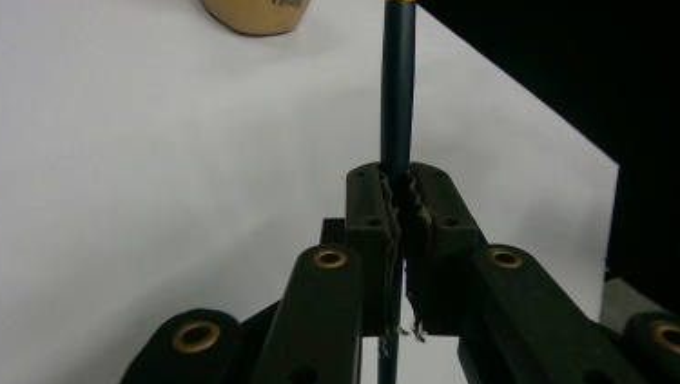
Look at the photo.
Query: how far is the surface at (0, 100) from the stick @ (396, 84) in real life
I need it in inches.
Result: 7.4
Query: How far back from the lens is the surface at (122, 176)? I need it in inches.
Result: 7.1
